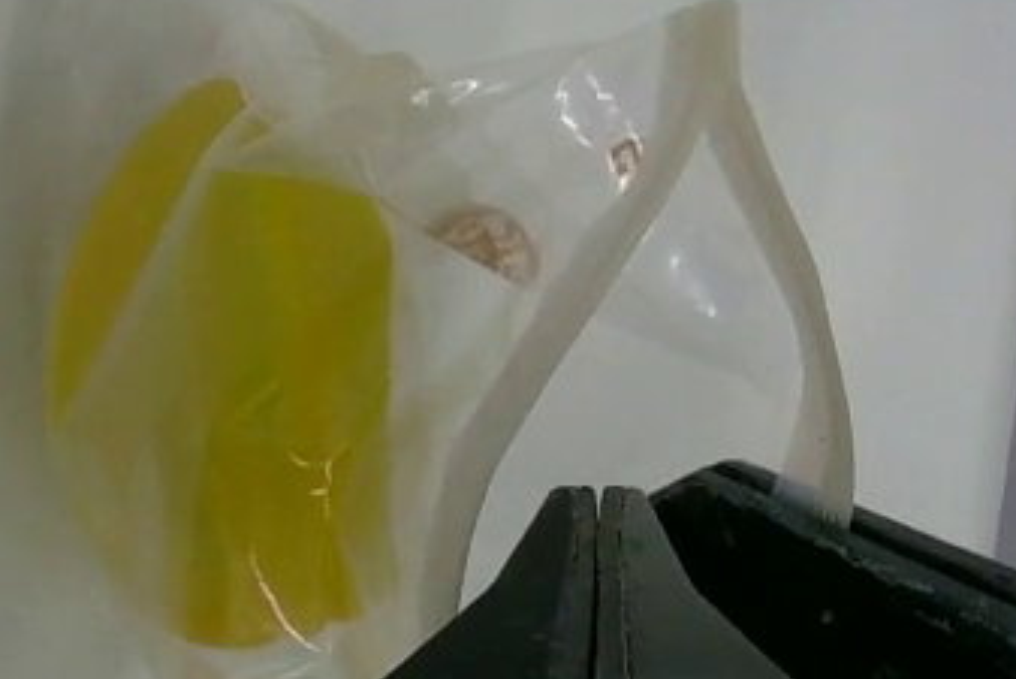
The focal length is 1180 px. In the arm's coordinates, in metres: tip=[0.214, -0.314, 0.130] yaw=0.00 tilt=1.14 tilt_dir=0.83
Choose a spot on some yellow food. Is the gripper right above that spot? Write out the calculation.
Yellow food: at (221, 378)
Going straight down, the gripper lands at: (595, 518)
Gap right in the picture ~ 0.021 m (measured in the arm's xy plane; from this camera angle, the point appears left of the landing spot)
Gap up in the picture ~ 0.007 m
Picture right, in the arm's axes = (cos(yaw), sin(yaw)) = (cos(0.00), sin(0.00)) = (1.000, 0.000)
Picture up, in the arm's axes = (-sin(yaw), cos(yaw)) = (0.000, 1.000)
Move = gap right * picture right + gap up * picture up = 0.021 * (1.000, 0.000) + 0.007 * (0.000, 1.000) = (0.021, 0.007) m
New position = tip + move = (0.214, -0.314) + (0.021, 0.007) = (0.235, -0.307) m
Length of the move = sqrt(0.021**2 + 0.007**2) = 0.022 m
Lined up (within 0.02 m)? 0.022 >= 0.02, so no
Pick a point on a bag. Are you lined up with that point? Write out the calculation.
Bag: at (327, 261)
Going straight down, the gripper lands at: (595, 518)
Gap right in the picture ~ 0.040 m (measured in the arm's xy plane; from this camera angle, the point appears left of the landing spot)
Gap up in the picture ~ 0.029 m
Picture right, in the arm's axes = (cos(yaw), sin(yaw)) = (cos(0.00), sin(0.00)) = (1.000, 0.000)
Picture up, in the arm's axes = (-sin(yaw), cos(yaw)) = (0.000, 1.000)
Move = gap right * picture right + gap up * picture up = 0.040 * (1.000, 0.000) + 0.029 * (0.000, 1.000) = (0.040, 0.029) m
New position = tip + move = (0.214, -0.314) + (0.040, 0.029) = (0.254, -0.285) m
Length of the move = sqrt(0.040**2 + 0.029**2) = 0.049 m
Lined up (within 0.02 m)? 0.049 >= 0.02, so no
